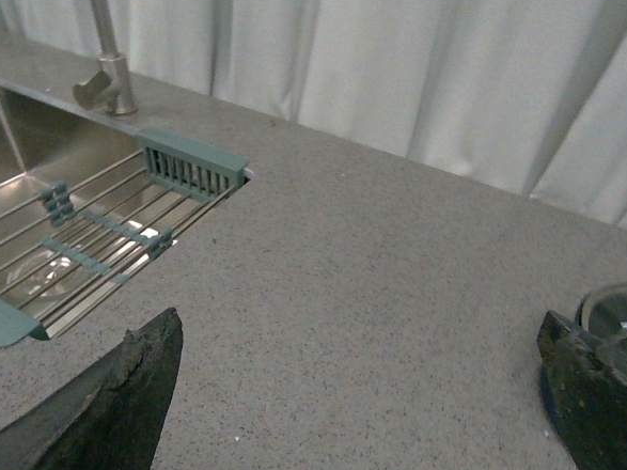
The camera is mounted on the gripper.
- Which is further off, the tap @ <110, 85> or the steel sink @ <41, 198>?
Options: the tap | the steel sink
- the tap
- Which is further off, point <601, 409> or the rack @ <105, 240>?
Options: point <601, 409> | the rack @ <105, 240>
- the rack @ <105, 240>
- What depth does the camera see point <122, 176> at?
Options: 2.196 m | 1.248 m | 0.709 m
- 0.709 m
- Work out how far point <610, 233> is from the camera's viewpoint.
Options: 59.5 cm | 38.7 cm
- 59.5 cm
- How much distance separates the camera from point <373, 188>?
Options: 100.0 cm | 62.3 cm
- 62.3 cm
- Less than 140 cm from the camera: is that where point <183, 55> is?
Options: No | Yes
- Yes
